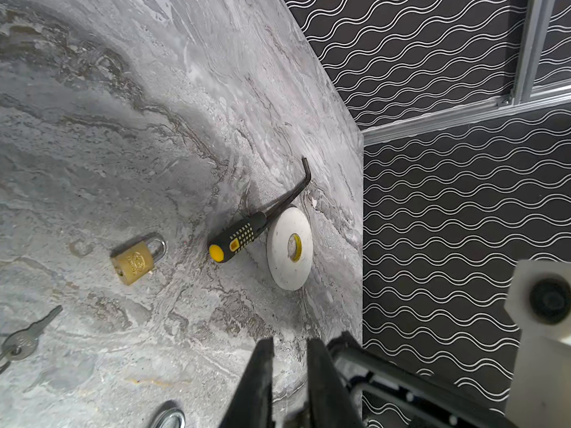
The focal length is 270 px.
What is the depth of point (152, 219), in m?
0.24
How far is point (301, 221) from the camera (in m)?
0.44
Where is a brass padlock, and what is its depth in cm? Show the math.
Location: (136, 260)
Opposite edges: (117, 273), (166, 245)
Size in the image = sqrt((166 - 117)^2 + (273 - 245)^2) = 56 px
Physical size ≈ 4.6 cm
Distance from the camera = focal length * physical size / size in the image = 270 * 4.6 / 56 = 22.2 cm
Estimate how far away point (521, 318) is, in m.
0.13
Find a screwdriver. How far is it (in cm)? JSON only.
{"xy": [247, 229], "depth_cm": 30.4}
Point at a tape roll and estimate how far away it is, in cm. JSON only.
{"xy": [289, 236], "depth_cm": 40.7}
